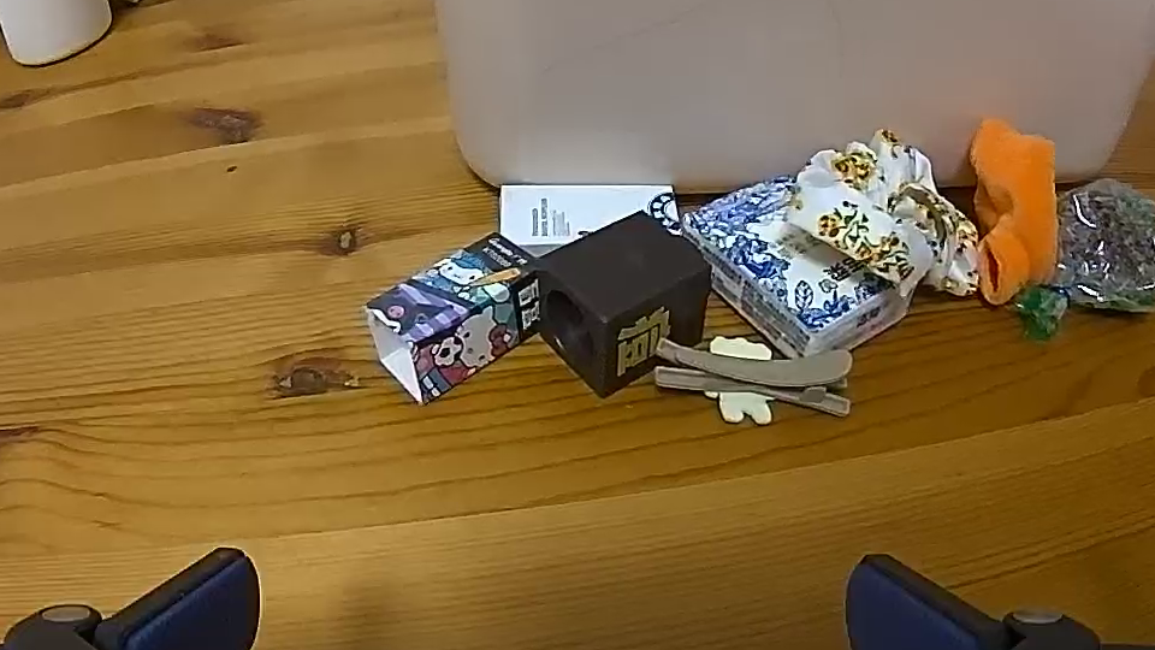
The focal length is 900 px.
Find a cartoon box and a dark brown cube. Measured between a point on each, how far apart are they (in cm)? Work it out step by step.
Cartoon box: pixel (454, 330), depth ≈ 24.9 cm
Dark brown cube: pixel (622, 300), depth ≈ 24.0 cm
Offset across the image ≈ 4.7 cm
Depth offset = 24.9 - 24.0 = 0.9 cm
Straight-line distance = √(offset across the image² + depth offset²) = √(4.7² + 0.9²) = 4.8 cm
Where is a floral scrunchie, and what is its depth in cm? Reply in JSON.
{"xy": [881, 216], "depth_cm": 24.1}
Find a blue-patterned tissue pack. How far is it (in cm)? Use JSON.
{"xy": [803, 282], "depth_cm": 25.7}
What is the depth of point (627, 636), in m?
0.206
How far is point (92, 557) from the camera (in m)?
0.218
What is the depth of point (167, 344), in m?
0.274
